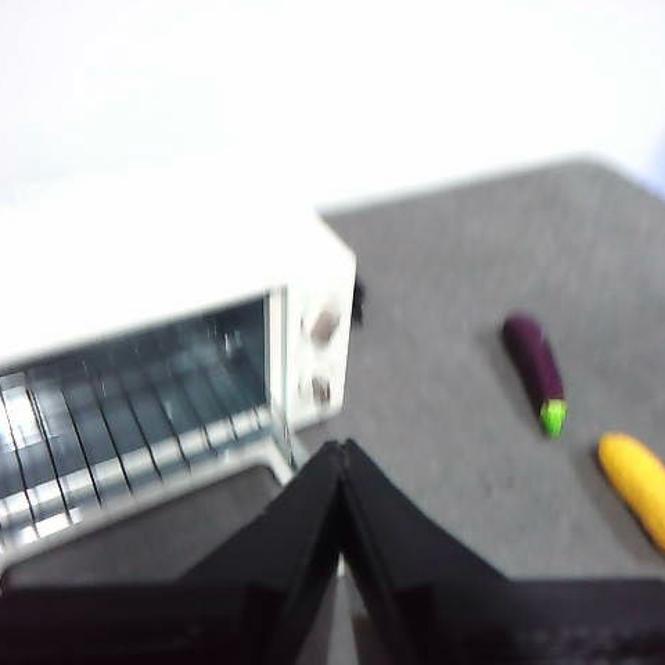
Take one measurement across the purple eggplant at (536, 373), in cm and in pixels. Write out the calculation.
True size ≈ 4.0 cm
Opposite edges: (522, 380), (556, 365)
Apparent size = √((556 − 522)² + (380 − 365)²) = 37 px
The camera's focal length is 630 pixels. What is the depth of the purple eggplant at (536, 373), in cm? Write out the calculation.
Depth = focal length × true size ÷ apparent size = 630 × 4.0 ÷ 37 = 68.1 cm
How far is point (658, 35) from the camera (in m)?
1.070
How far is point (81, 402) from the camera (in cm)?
59.0
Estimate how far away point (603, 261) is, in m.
0.906
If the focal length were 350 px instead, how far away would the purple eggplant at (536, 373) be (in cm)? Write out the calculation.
Depth = focal length × true size ÷ apparent size = 350 × 4.0 ÷ 37 = 37.8 cm
